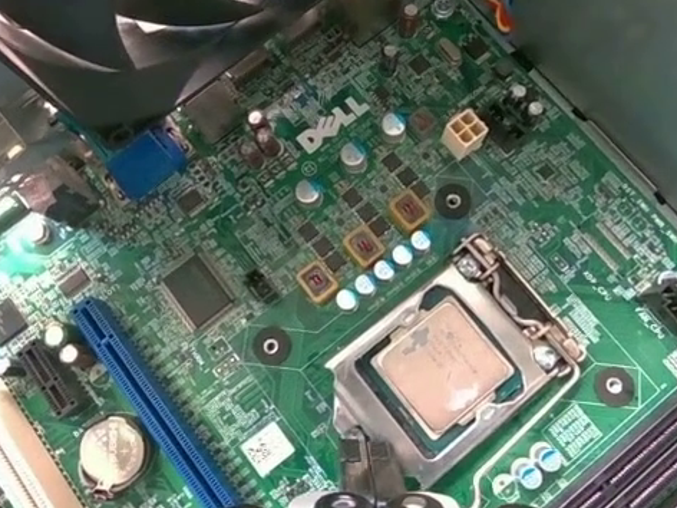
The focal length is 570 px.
(1) How far does the camera sit from point (x=96, y=326) in centimeters? No need to be exact. Leave out the unit.
Solution: 17
(2) Report the depth value at the coin battery at (x=112, y=451). Give it in centimeters. No need to be exact. Leave out the unit.
Solution: 16
(3) What's the distance to the cpu at (x=449, y=366) from the camera position in centimeters? No need to be exact. Leave out the unit.
Solution: 17
(4) Guess how far the metal bracket at (x=509, y=307) is from the lens. Give it in centimeters. No need to be exact. Leave out the unit.
Solution: 17
(5) 40 centimeters — is point (x=618, y=148) closer than that to the camera?
Solution: Yes.
(6) How far is point (x=350, y=405) from where the picture was taken in centimeters? No need to be exact. Leave out the unit.
Solution: 16
(7) So how far away from us is point (x=251, y=388) in this picture in centimeters? No need to be exact. Leave out the unit.
Solution: 17
(8) What's the distance to point (x=228, y=445) from the camera position in centimeters? No need to be exact. Leave out the unit.
Solution: 17
